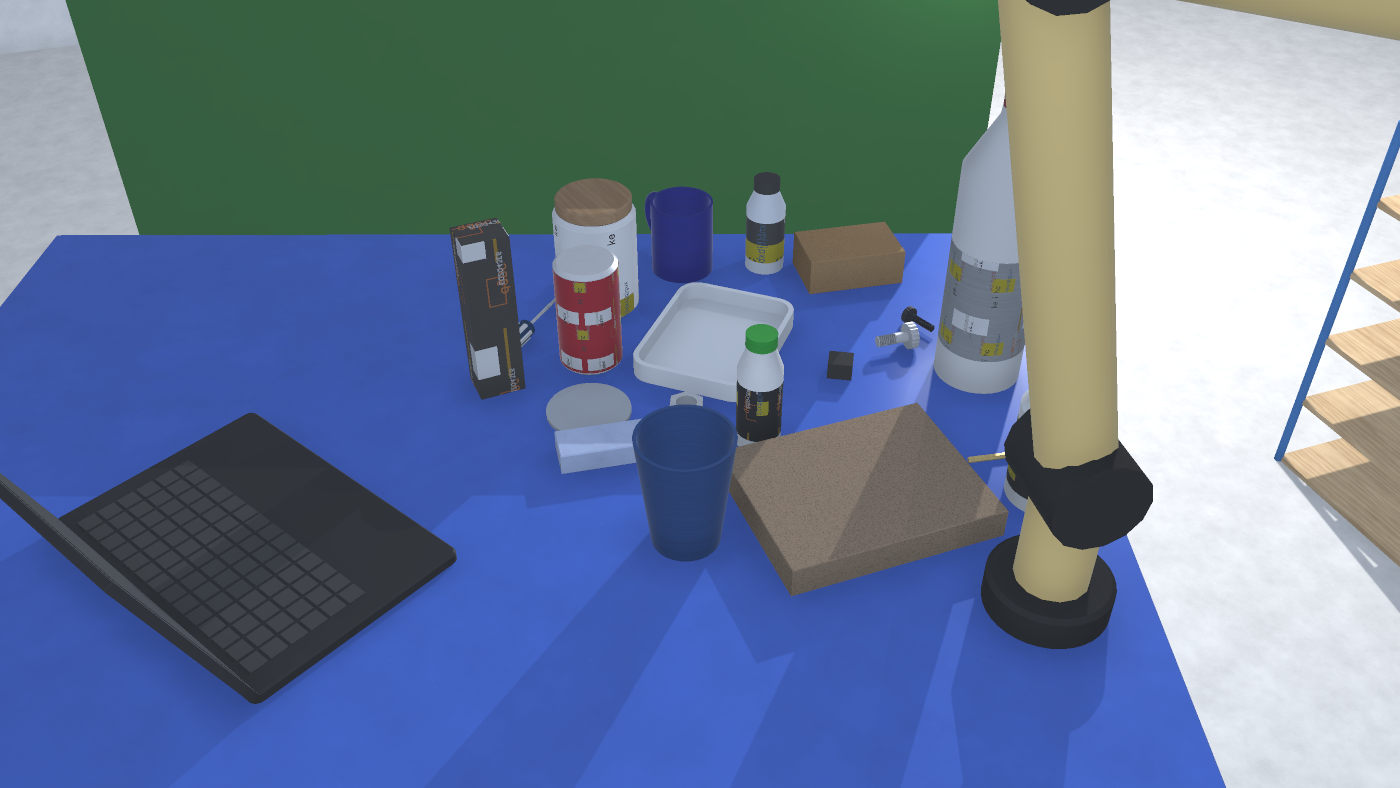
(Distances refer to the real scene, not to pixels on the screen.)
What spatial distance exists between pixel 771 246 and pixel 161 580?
734 millimetres

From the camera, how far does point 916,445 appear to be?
115.8cm

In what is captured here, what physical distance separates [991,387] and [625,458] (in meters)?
0.384

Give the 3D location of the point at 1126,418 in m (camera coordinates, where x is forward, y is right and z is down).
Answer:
(2.523, 0.865, 0.050)

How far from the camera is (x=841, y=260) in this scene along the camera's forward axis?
1.398 m

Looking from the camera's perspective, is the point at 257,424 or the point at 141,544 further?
the point at 257,424

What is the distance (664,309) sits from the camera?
1355 mm

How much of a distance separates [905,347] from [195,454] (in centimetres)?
72.3

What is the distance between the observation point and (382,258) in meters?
1.479

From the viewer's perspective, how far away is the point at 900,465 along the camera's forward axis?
113.5 centimetres

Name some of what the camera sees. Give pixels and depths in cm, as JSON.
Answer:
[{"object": "box", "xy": [488, 306], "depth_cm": 120.1}, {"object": "bottle", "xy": [765, 225], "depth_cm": 141.1}]

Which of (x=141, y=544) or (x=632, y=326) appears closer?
(x=141, y=544)

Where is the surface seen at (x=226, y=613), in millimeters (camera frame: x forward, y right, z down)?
(1016, -387, 179)

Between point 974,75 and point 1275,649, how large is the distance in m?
1.100

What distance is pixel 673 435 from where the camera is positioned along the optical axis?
3.547ft

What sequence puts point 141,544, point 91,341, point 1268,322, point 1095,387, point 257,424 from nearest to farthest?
1. point 1095,387
2. point 141,544
3. point 257,424
4. point 91,341
5. point 1268,322

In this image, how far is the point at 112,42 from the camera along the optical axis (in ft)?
5.252

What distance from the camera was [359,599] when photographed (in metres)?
1.030
